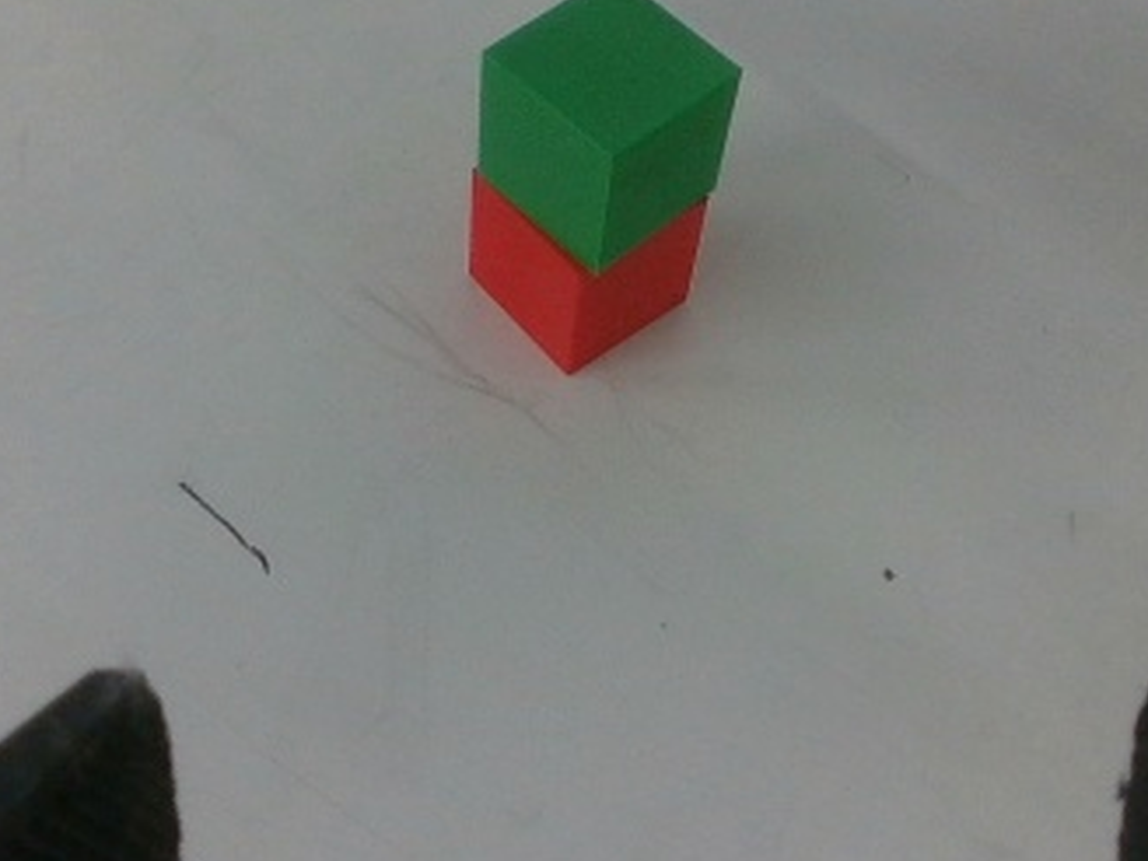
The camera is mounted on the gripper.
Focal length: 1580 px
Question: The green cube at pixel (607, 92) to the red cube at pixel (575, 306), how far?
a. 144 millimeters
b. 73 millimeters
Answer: b. 73 millimeters

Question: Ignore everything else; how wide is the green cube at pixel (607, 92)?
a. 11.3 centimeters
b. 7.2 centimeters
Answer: b. 7.2 centimeters

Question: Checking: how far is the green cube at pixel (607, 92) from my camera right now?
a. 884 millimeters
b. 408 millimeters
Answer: b. 408 millimeters

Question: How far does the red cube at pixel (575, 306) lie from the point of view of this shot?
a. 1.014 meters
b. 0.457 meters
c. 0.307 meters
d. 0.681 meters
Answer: b. 0.457 meters

